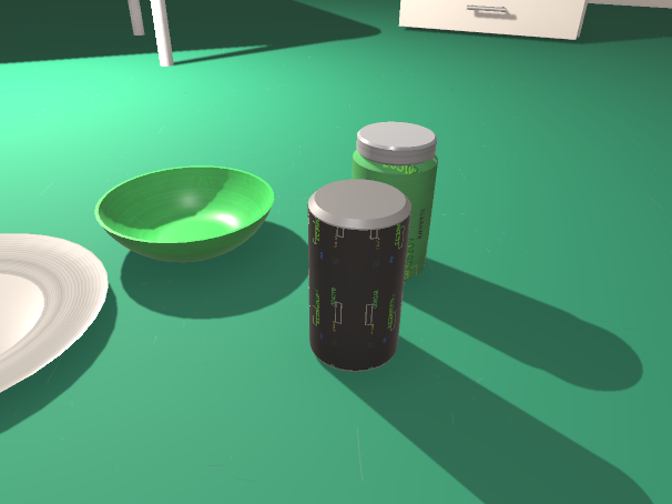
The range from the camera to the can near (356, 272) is 330 millimeters.
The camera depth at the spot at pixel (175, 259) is 462 millimeters.
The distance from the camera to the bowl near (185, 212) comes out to 564 millimeters.
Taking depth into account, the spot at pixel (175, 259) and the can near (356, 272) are 201 millimeters apart.
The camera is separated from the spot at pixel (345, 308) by 346 millimeters.
